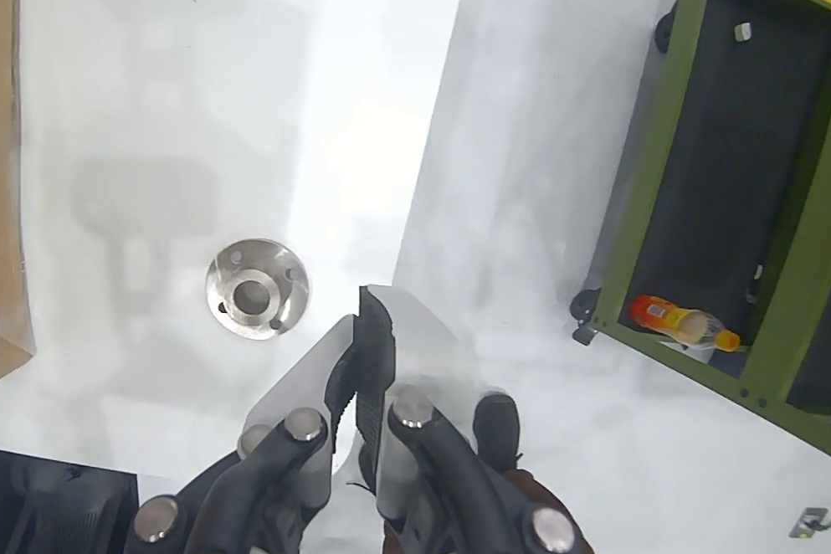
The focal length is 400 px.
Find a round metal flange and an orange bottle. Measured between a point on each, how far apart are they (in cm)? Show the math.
Round metal flange: pixel (257, 282), depth ≈ 20.7 cm
Orange bottle: pixel (696, 328), depth ≈ 65.0 cm
Difference across the image ≈ 62.6 cm
Depth difference = 65.0 − 20.7 = 44.3 cm
Straight-line distance = √(difference across the image² + depth difference²) = √(62.6² + 44.3²) = 76.7 cm
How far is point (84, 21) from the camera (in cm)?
18.3
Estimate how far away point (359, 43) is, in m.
0.191
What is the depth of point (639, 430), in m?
0.982
